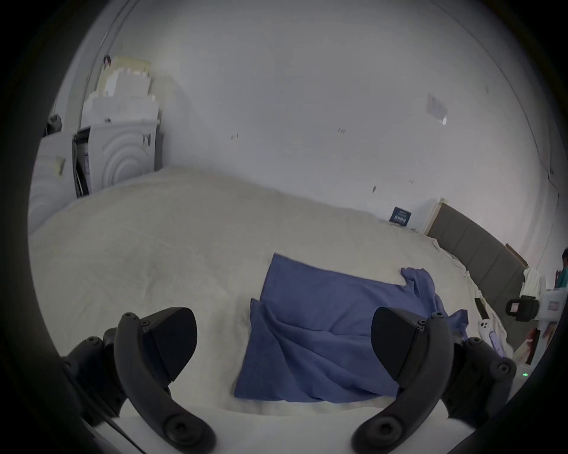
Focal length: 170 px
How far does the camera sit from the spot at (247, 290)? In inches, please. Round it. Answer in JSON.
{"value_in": 13}

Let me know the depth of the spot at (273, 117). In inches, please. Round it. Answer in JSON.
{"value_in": 35}

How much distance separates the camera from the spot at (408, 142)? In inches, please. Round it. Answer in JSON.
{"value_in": 33}

